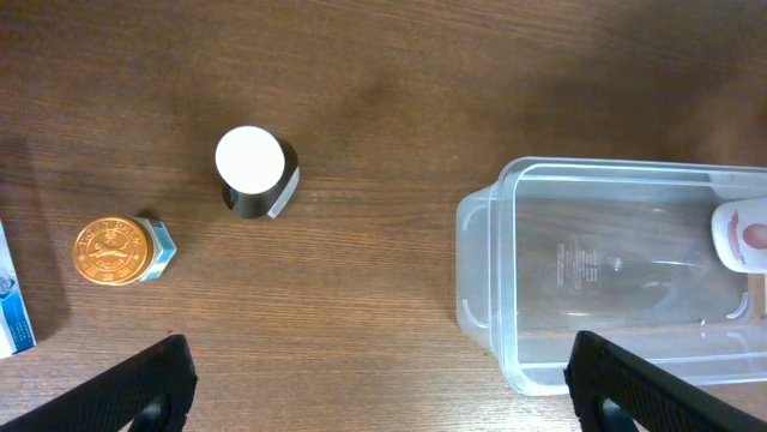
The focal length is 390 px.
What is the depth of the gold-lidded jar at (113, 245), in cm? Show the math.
Physical size ≈ 3.8 cm
Endpoints: (113, 217), (113, 285)
Size in the image = 285 - 217 = 68 px
Depth = focal length * physical size / size in the image = 390 * 3.8 / 68 = 21.8 cm
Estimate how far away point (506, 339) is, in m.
0.208
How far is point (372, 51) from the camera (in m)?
0.311
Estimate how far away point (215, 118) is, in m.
0.283
